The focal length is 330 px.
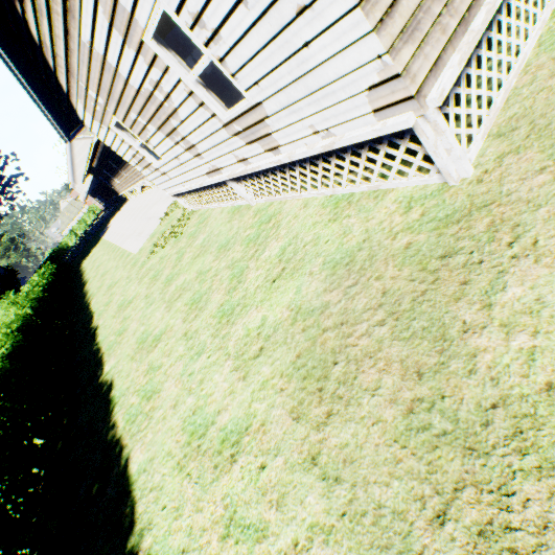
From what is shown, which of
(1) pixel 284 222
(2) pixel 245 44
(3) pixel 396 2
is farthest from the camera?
(1) pixel 284 222

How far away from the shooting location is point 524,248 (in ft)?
9.50

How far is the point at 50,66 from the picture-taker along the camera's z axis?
7.29 metres

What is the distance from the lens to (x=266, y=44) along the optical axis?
11.4 feet

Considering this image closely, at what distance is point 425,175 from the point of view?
163 inches

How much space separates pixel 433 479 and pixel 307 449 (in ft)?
3.80

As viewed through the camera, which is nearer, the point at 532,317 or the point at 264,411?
the point at 532,317

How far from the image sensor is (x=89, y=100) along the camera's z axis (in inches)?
310

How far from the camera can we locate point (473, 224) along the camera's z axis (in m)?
3.37

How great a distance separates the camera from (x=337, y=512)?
278 cm

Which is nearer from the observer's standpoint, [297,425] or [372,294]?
[297,425]

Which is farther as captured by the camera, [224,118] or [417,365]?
[224,118]

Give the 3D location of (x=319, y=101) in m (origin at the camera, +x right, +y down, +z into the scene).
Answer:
(0.49, -2.06, 3.80)

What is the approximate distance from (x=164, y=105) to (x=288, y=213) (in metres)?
3.06

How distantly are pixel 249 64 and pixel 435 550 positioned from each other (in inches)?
187

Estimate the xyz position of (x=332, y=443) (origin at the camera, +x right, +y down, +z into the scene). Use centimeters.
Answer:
(49, 148, 313)

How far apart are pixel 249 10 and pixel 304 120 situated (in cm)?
138

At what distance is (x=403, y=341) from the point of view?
10.5 feet

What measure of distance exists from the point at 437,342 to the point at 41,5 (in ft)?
25.3

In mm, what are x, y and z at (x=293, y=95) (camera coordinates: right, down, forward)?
(189, -2216, 3938)

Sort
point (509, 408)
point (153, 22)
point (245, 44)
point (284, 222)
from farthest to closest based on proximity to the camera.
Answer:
point (284, 222), point (153, 22), point (245, 44), point (509, 408)

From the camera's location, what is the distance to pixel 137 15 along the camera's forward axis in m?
4.14

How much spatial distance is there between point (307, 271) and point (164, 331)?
401cm
